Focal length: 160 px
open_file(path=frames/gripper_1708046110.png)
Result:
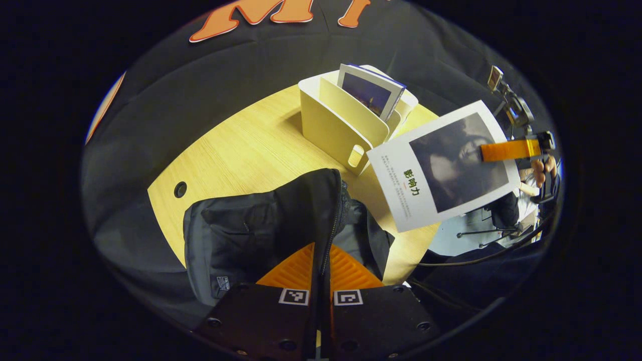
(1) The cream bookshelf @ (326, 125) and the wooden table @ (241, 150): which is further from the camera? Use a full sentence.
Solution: From the camera's viewpoint, the farther of the cream bookshelf @ (326, 125) and the wooden table @ (241, 150) is the wooden table.
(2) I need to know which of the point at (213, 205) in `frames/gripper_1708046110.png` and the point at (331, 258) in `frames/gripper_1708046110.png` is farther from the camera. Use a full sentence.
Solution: Depth comparison of the point at (213, 205) in `frames/gripper_1708046110.png` and the point at (331, 258) in `frames/gripper_1708046110.png`: the farther is the point at (213, 205) in `frames/gripper_1708046110.png`.
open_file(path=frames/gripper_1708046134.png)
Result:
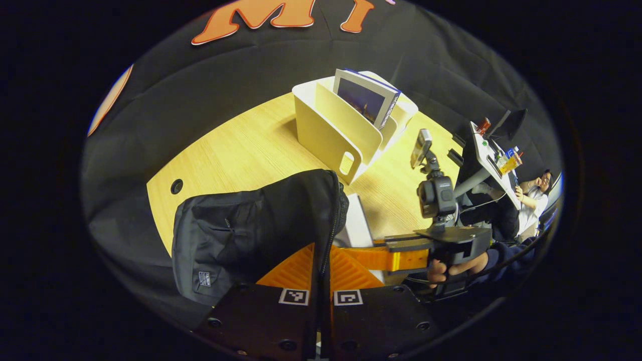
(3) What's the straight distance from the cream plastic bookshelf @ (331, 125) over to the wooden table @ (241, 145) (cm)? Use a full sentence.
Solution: The actual distance between the cream plastic bookshelf @ (331, 125) and the wooden table @ (241, 145) is close to 29.3 cm.
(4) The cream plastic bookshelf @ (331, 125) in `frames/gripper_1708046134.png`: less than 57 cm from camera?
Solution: Yes.
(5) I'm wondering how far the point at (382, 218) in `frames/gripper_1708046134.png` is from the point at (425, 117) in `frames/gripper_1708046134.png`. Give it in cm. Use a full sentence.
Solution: The distance from the point at (425, 117) in `frames/gripper_1708046134.png` to the point at (382, 218) in `frames/gripper_1708046134.png` is 64.6 cm.
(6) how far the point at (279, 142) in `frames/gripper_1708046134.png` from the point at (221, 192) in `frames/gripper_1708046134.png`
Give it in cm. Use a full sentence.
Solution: As the crow flies, the point at (279, 142) in `frames/gripper_1708046134.png` to the point at (221, 192) in `frames/gripper_1708046134.png` is 22.8 cm.
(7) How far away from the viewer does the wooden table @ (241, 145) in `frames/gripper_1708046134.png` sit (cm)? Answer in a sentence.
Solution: The camera's distance to the wooden table @ (241, 145) in `frames/gripper_1708046134.png` comes out to 42.9 cm.
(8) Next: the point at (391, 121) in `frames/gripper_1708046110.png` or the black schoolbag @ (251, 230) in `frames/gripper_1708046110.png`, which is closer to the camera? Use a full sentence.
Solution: Of the point at (391, 121) in `frames/gripper_1708046110.png` and the black schoolbag @ (251, 230) in `frames/gripper_1708046110.png`, the camera is closer to the black schoolbag @ (251, 230) in `frames/gripper_1708046110.png`.
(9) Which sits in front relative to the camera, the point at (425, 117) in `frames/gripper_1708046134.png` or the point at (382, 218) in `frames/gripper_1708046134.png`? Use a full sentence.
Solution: Checking the point at (425, 117) in `frames/gripper_1708046134.png` against the point at (382, 218) in `frames/gripper_1708046134.png`, the one with less depth is the point at (382, 218) in `frames/gripper_1708046134.png`.
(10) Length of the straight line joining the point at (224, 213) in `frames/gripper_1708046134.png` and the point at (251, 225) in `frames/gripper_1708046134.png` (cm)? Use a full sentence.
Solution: The estimated distance from the point at (251, 225) in `frames/gripper_1708046134.png` to the point at (224, 213) in `frames/gripper_1708046134.png` is 6.8 cm.
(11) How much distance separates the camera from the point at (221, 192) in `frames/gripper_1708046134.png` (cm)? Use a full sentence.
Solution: In camera coordinates, the point at (221, 192) in `frames/gripper_1708046134.png` has a depth of 36.0 cm.
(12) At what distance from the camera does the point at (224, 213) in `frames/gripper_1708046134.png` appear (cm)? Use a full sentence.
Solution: The distance from the camera to the point at (224, 213) in `frames/gripper_1708046134.png` is 29.1 cm.
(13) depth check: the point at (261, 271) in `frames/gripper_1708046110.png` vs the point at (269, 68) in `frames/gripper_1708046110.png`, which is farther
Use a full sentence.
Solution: From the camera's viewpoint, the farther of the point at (261, 271) in `frames/gripper_1708046110.png` and the point at (269, 68) in `frames/gripper_1708046110.png` is the point at (269, 68) in `frames/gripper_1708046110.png`.
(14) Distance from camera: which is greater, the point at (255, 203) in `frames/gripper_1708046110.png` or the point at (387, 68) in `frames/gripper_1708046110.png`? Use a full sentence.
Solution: Comparing the point at (387, 68) in `frames/gripper_1708046110.png` and the point at (255, 203) in `frames/gripper_1708046110.png`, the more distant object is the point at (387, 68) in `frames/gripper_1708046110.png`.
